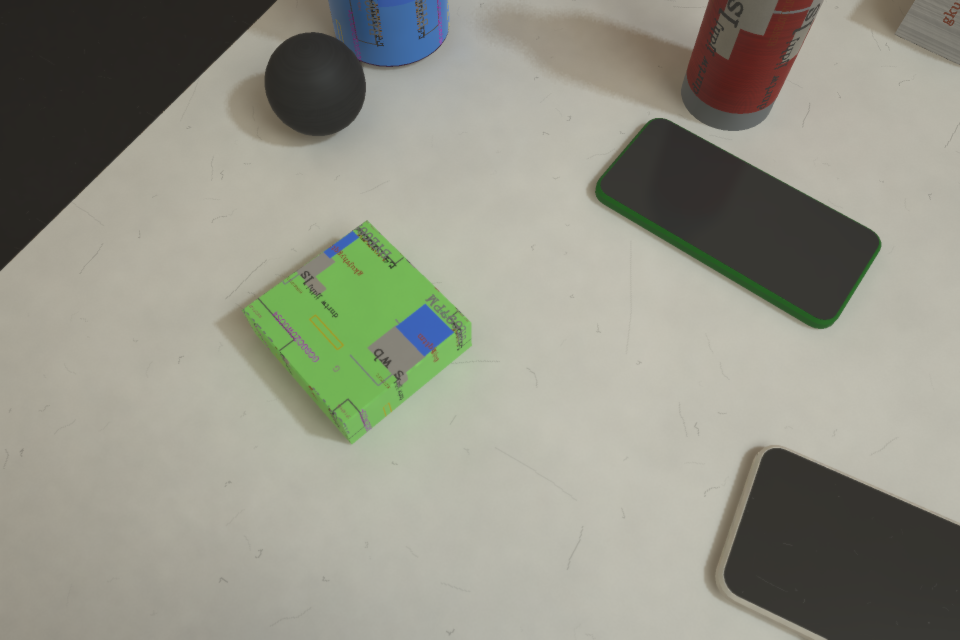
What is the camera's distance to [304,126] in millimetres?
433

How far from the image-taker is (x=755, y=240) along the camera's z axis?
0.42 m

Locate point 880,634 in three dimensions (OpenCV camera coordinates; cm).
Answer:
(17.0, 13.4, 32.9)

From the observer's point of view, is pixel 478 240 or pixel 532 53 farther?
pixel 532 53

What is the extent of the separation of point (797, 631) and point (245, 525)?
24.9cm

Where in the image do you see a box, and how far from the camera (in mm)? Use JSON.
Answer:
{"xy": [359, 329], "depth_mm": 372}

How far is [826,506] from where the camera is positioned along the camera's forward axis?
0.35 meters

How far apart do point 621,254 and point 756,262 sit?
0.07 m

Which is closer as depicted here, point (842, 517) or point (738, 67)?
point (842, 517)

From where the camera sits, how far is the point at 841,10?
51.0 centimetres

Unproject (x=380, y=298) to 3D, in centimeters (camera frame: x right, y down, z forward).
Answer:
(-4.9, -1.1, 38.0)

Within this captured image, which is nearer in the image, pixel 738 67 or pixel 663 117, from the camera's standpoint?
pixel 738 67

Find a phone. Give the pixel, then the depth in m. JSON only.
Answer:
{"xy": [740, 221], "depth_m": 0.424}

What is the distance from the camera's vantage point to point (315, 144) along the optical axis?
459 millimetres

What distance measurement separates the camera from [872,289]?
414mm

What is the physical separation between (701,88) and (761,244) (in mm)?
101

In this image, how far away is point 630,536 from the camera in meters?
0.36

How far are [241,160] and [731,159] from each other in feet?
0.93

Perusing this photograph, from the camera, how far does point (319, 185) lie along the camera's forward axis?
1.462 feet
